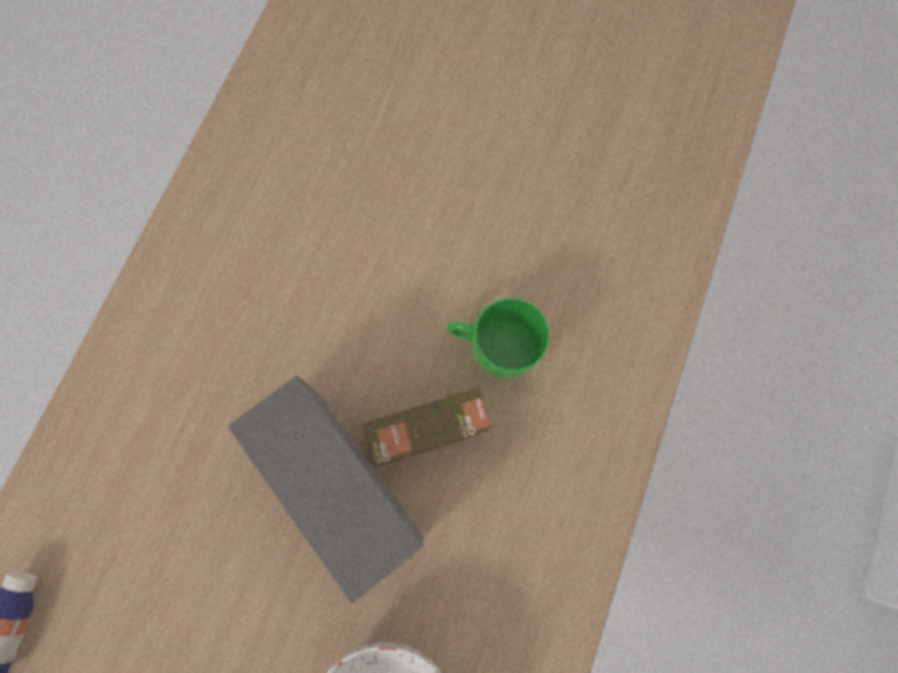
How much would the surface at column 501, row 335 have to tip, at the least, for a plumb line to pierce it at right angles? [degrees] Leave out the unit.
0

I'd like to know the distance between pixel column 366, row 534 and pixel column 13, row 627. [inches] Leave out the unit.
16

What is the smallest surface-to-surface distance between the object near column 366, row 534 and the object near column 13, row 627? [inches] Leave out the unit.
11

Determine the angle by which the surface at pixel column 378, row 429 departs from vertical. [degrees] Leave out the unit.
90

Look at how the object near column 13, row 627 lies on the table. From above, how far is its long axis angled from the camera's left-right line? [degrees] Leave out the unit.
75

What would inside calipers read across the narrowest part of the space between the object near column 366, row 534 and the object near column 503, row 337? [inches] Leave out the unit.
7

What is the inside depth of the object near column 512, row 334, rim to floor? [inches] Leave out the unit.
3

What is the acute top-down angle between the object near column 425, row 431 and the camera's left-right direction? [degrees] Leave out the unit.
17

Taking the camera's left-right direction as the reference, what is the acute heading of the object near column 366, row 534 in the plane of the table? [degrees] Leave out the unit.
52

